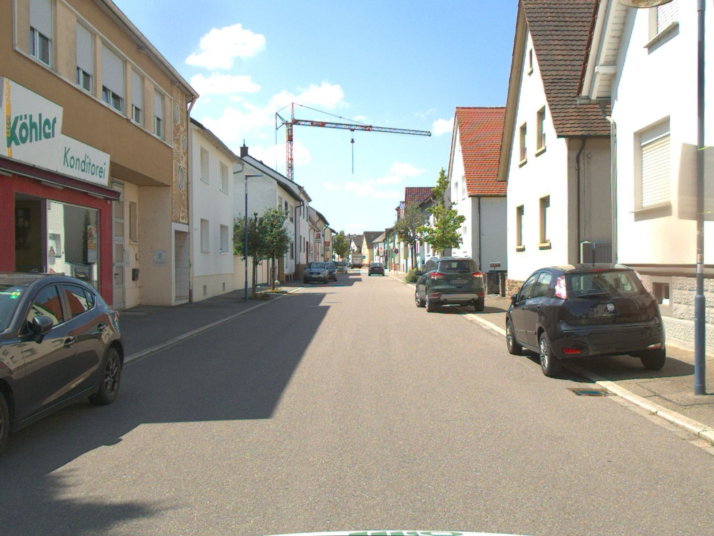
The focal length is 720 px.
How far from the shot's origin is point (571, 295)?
9.84 meters

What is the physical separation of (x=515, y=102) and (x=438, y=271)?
299 inches

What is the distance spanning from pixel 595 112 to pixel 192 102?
1505 centimetres

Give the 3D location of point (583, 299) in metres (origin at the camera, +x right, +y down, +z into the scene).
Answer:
(3.07, 0.40, 9.74)

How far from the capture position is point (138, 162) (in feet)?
69.0

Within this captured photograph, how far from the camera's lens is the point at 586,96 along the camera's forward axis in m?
15.8

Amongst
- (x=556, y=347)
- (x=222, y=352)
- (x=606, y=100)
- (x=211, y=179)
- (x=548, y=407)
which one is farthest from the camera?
(x=211, y=179)

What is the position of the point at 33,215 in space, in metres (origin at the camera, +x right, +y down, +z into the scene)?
(-8.07, -1.23, 18.08)

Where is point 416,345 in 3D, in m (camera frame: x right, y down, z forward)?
(1.12, 1.39, 13.45)

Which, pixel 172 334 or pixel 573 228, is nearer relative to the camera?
pixel 172 334

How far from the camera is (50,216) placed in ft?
59.3

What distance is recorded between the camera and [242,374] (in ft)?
33.7

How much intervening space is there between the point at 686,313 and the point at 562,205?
8.26 m

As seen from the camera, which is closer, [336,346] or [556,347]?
[556,347]

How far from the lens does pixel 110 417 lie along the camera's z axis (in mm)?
7607

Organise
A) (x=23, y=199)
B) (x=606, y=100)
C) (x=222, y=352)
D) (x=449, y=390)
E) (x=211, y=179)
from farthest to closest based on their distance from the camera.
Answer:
1. (x=211, y=179)
2. (x=606, y=100)
3. (x=23, y=199)
4. (x=222, y=352)
5. (x=449, y=390)

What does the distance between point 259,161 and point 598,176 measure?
43.8m

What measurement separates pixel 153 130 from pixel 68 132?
689 cm

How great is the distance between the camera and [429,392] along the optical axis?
28.5 ft

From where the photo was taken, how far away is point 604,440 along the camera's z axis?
249 inches

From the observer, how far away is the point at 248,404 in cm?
797

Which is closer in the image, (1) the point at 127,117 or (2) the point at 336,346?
(2) the point at 336,346

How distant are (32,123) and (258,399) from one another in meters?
8.18
